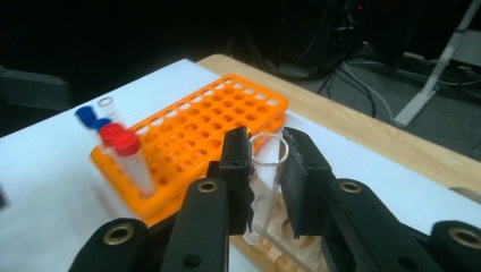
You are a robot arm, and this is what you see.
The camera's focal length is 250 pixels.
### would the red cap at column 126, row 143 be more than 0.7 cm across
Yes.

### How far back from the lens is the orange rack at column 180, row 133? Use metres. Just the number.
0.309

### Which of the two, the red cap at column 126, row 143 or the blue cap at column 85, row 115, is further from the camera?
blue cap

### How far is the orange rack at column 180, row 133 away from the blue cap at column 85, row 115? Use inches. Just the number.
4.3

